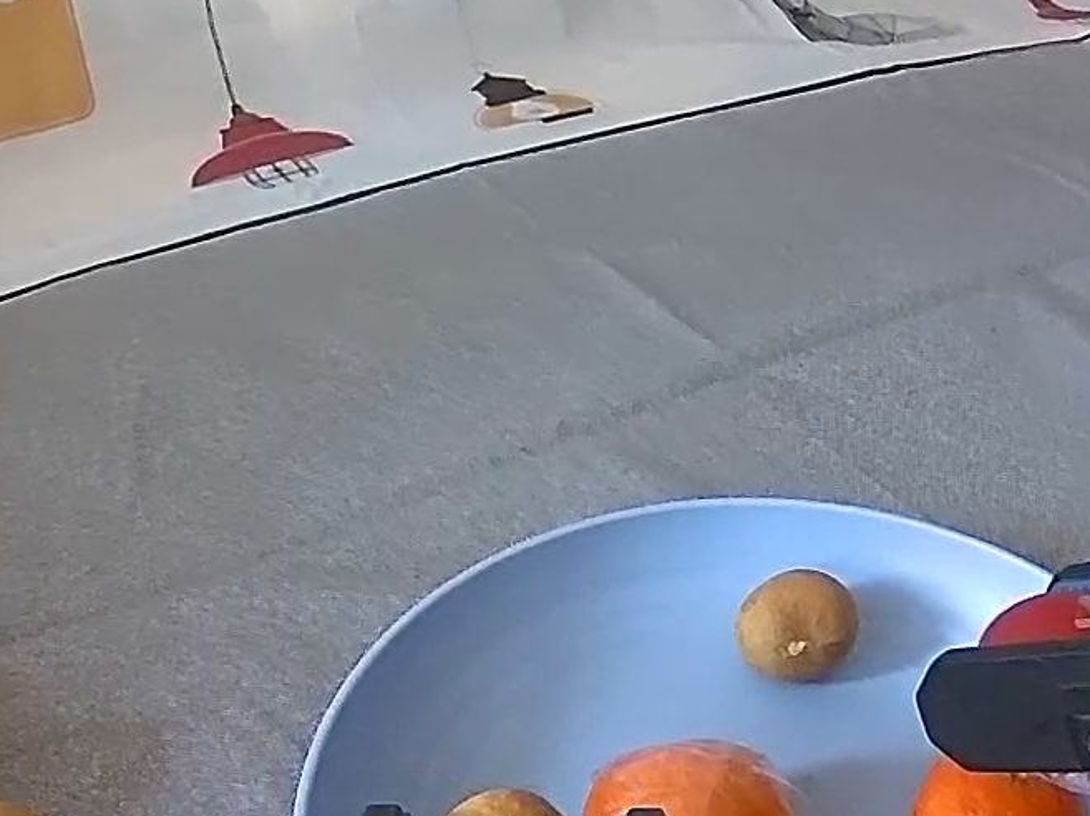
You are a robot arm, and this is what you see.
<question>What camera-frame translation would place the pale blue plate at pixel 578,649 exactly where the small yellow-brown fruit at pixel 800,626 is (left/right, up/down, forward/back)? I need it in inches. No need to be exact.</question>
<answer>2 inches to the right, 0 inches up, 1 inch back.</answer>
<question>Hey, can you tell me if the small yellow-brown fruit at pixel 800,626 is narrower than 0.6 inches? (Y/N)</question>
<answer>N.</answer>
